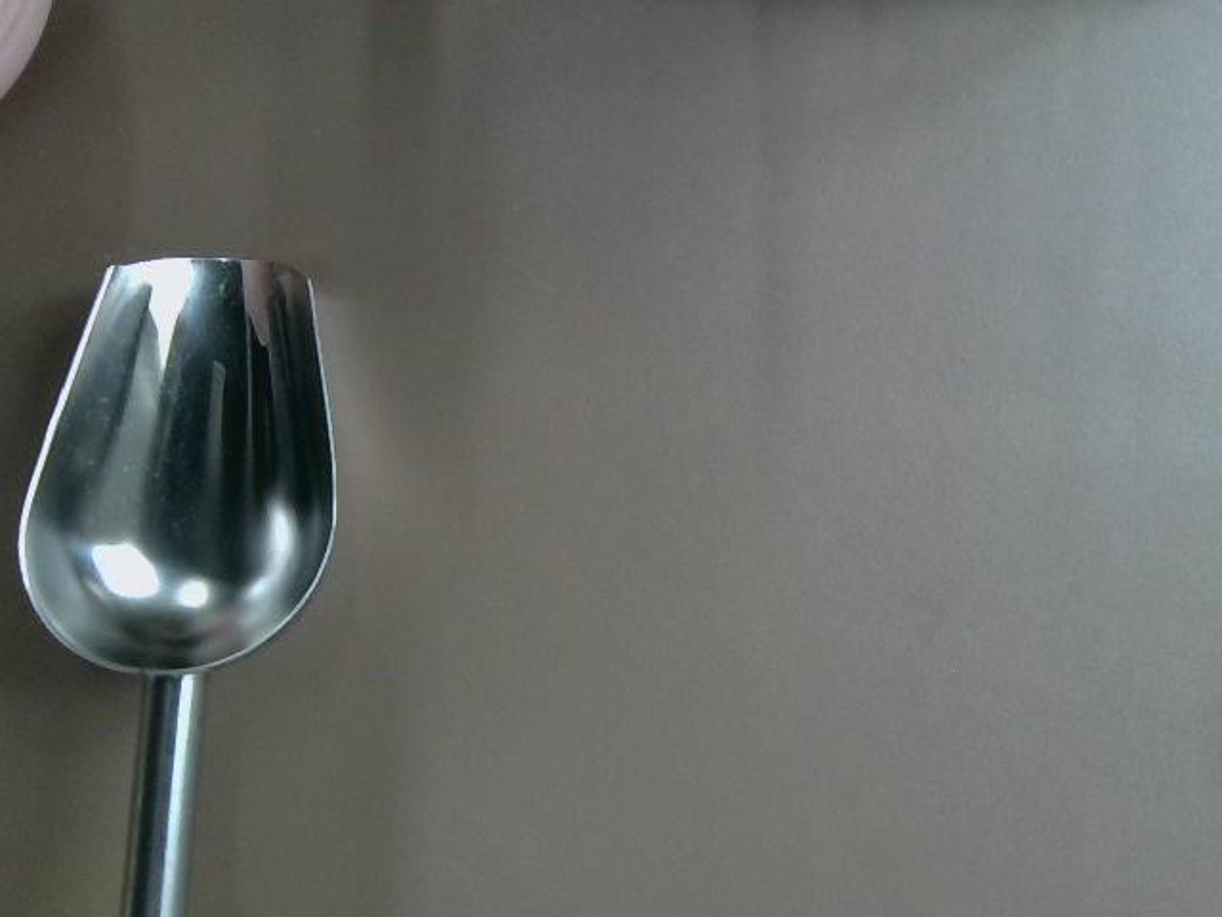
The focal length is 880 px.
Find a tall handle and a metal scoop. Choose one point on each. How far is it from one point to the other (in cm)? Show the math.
Tall handle: pixel (159, 849), depth ≈ 26.5 cm
Metal scoop: pixel (180, 514), depth ≈ 29.9 cm
Gap in the image plane ≈ 9.9 cm
Depth gap = 29.9 - 26.5 = 3.4 cm
Straight-line distance = sqrt(gap in the image plane^2 + depth gap^2) = sqrt(9.9^2 + 3.4^2) = 10.5 cm
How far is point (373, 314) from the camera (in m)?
0.328
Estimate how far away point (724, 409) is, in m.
0.337
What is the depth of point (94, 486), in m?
0.291
